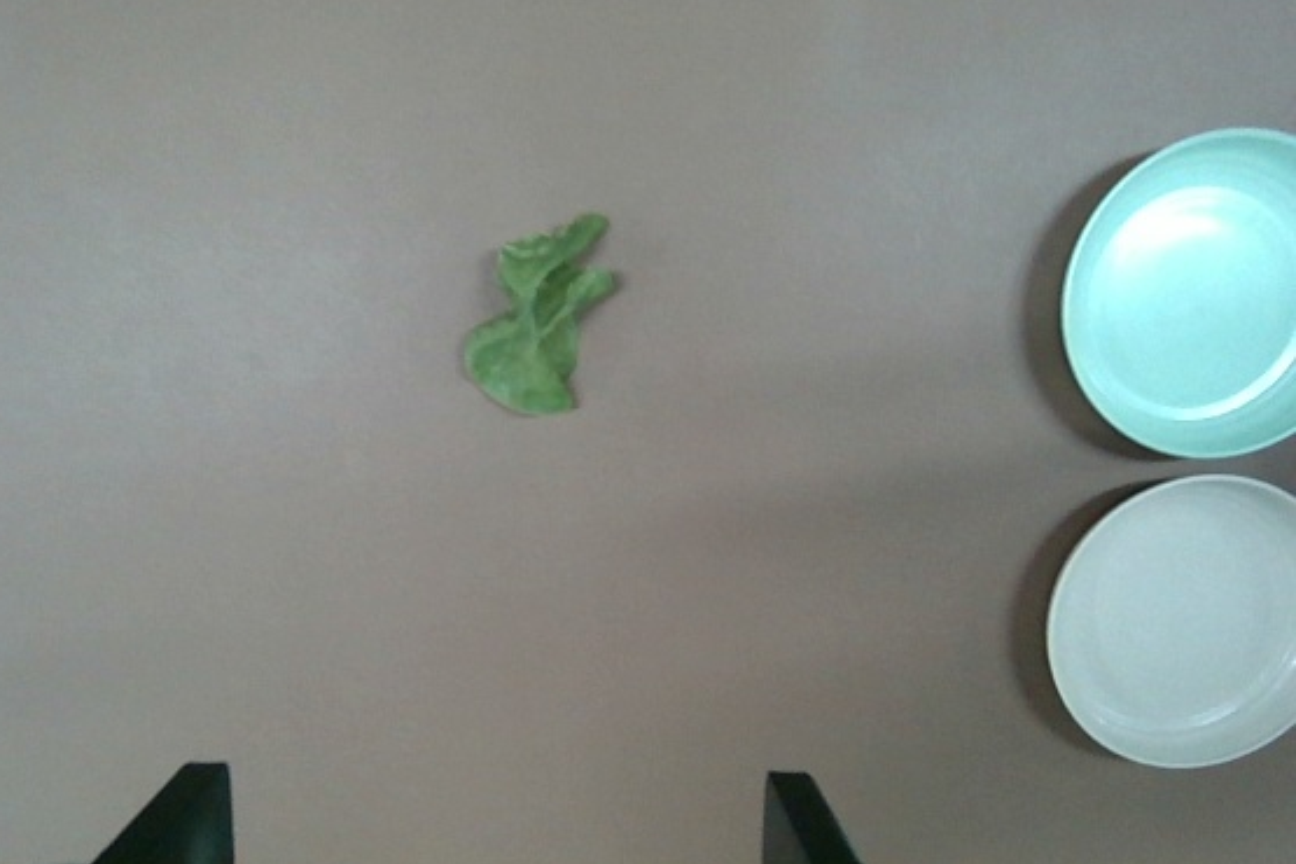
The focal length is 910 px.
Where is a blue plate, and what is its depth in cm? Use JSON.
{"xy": [1180, 290], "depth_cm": 56.9}
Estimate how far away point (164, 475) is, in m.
0.583
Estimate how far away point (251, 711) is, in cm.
60.7
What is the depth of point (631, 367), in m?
0.578
